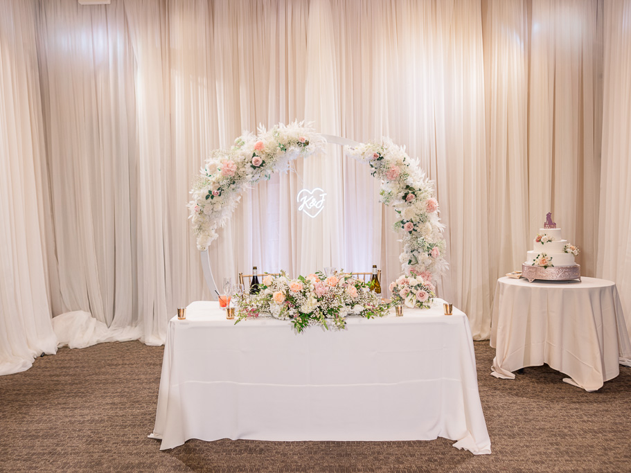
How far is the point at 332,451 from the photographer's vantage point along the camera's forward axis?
109 inches

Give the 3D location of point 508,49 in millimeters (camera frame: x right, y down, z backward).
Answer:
(2076, -2017, -5175)

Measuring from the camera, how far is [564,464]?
259 centimetres

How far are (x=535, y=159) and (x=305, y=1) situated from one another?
3.02m

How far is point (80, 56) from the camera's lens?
5.52 metres

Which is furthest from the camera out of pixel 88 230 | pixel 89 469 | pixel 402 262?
pixel 88 230

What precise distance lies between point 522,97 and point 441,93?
86 cm

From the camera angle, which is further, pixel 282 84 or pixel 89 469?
pixel 282 84

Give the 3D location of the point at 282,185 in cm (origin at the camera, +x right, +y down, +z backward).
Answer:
(-36, -56, -527)

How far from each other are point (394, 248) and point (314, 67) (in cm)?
214

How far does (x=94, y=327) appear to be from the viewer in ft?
17.7

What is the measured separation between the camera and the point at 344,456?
8.90ft

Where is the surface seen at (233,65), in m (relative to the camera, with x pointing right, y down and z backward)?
(-0.91, -1.90, -5.29)

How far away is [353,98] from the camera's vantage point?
5259mm

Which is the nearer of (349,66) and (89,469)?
(89,469)

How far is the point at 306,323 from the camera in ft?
9.14

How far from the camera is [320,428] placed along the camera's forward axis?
288 centimetres

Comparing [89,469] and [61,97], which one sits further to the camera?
[61,97]

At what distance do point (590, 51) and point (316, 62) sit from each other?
288 centimetres

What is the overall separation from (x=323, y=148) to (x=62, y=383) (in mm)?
2964

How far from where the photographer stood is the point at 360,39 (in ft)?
17.1

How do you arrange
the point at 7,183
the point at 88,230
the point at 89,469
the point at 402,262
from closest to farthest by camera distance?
the point at 89,469, the point at 402,262, the point at 7,183, the point at 88,230

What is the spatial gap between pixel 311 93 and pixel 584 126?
2.92 meters
